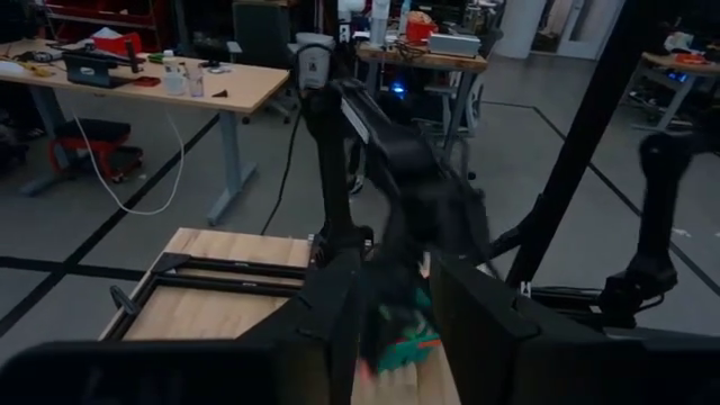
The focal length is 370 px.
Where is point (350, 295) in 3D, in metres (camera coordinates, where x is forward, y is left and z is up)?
(0.079, 0.003, -0.019)

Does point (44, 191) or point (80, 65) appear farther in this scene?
point (44, 191)

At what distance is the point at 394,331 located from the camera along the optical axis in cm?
40.4

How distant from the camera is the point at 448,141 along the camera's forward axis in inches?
101.24

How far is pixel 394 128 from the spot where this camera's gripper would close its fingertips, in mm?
373

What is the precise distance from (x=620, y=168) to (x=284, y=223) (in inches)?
132.38

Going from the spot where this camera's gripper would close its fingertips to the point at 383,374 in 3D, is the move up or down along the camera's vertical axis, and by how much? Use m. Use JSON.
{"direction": "down", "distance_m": 0.278}

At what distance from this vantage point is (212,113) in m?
3.683

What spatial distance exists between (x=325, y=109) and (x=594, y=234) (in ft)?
8.821

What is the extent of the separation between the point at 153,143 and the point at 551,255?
3.202 metres

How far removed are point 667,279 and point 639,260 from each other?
5.1 centimetres

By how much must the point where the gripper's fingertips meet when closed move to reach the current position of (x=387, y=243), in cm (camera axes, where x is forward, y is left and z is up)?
(30.4, -1.8, -2.3)

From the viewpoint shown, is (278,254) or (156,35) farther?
(156,35)

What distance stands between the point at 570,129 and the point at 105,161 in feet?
9.236

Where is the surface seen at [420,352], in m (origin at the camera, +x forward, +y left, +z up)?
(0.630, -0.100, -0.254)

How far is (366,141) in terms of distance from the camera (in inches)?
18.34

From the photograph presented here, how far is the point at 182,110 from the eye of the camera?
12.028ft

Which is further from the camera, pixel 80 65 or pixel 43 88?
pixel 43 88

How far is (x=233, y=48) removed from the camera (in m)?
3.590

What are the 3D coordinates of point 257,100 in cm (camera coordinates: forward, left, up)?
(191.1, 55.5, 55.5)

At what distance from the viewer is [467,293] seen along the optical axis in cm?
7.7

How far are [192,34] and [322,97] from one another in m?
4.510

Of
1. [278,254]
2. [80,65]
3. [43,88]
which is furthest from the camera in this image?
[43,88]

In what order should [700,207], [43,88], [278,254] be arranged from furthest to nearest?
[700,207] > [43,88] > [278,254]

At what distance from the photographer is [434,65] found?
7.294 feet

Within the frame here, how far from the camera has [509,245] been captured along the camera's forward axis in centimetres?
66.0

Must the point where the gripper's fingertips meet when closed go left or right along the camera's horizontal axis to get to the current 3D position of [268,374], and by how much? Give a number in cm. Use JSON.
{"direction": "left", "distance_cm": 1.9}
